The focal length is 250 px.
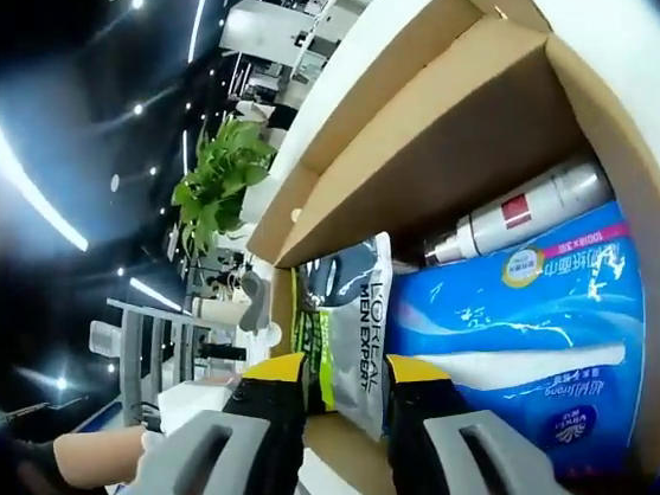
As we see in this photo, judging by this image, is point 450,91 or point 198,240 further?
point 198,240

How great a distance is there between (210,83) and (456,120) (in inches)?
233.12

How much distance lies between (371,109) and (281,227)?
0.170 m

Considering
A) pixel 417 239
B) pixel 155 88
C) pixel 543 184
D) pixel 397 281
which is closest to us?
pixel 543 184

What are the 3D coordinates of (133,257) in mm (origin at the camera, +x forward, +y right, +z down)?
(3107, -3175, 172)

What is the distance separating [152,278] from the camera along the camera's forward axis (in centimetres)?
377.6

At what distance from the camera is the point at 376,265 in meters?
0.138

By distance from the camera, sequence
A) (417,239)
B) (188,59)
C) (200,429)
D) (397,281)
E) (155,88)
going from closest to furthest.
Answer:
(200,429) < (397,281) < (417,239) < (155,88) < (188,59)

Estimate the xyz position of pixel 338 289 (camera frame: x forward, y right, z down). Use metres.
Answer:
(0.169, 0.006, 0.029)

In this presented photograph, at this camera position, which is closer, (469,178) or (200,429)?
(200,429)

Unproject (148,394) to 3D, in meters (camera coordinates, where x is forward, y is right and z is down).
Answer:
(2.037, -2.228, 1.796)

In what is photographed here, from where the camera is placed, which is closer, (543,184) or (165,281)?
(543,184)

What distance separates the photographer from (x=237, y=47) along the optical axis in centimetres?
382.7

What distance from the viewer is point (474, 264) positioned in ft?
0.306

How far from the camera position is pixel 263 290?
61.1 cm

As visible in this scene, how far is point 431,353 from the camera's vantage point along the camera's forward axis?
101mm

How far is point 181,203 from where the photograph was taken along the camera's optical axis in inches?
21.23

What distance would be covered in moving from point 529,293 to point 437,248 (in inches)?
3.51

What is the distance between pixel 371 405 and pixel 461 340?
68 mm

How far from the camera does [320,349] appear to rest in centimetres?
18.2

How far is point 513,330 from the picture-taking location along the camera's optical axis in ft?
0.214

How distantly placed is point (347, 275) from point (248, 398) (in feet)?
0.344

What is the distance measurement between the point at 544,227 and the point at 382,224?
0.318ft
